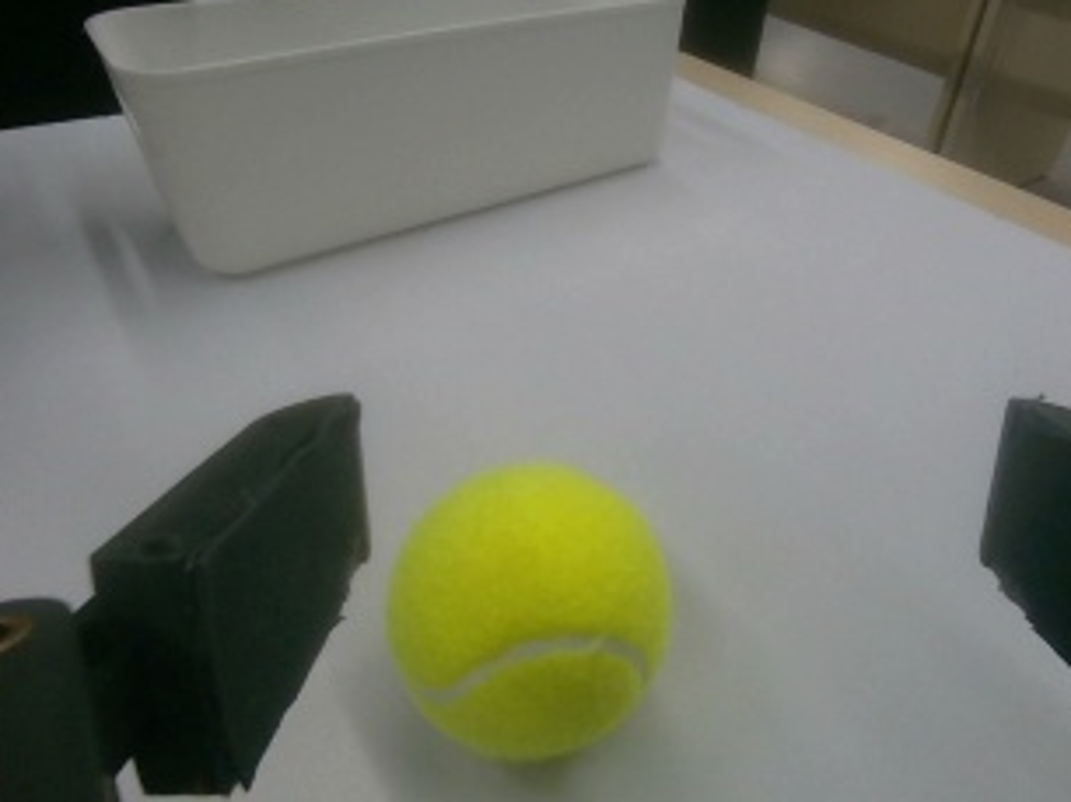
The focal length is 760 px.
What's the grasp width for the ball? Roughly is fine. 6cm
At what distance from the camera does the ball appear? Roughly is fine. 15cm
